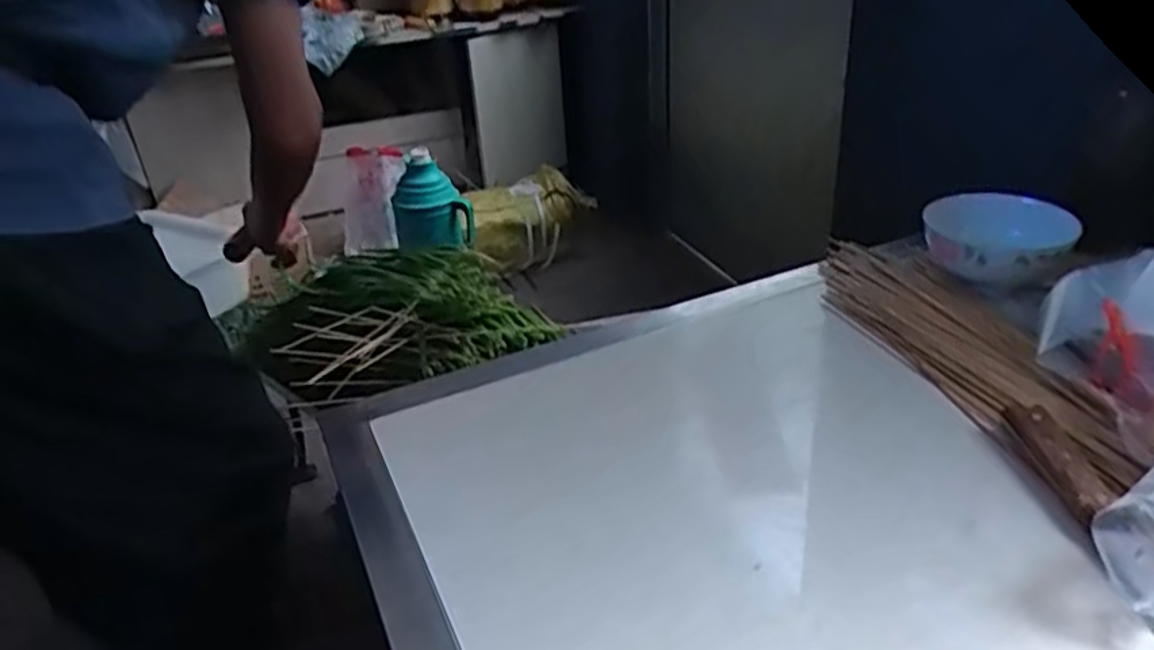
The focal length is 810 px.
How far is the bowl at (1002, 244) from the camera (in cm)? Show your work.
Endpoints: (921, 215), (1081, 236)
Real span ≈ 15.7 cm
Span in pixels = sqrt((1081 - 921)^2 + (236 - 215)^2) = 161 px
Distance from the camera = focal length * real span / span in pixels = 810 * 15.7 / 161 = 79.0 cm
